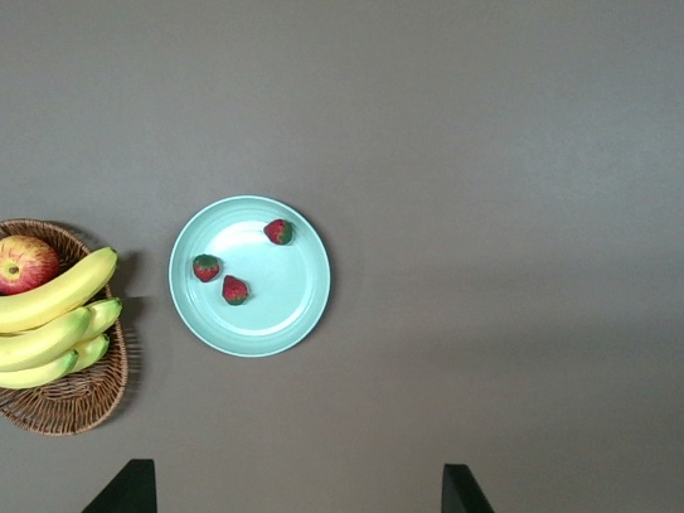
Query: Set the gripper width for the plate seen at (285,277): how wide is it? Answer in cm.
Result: About 19.8 cm across.
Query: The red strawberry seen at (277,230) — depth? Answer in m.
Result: Roughly 0.577 m.
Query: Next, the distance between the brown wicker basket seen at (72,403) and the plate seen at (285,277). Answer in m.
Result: Roughly 0.334 m.
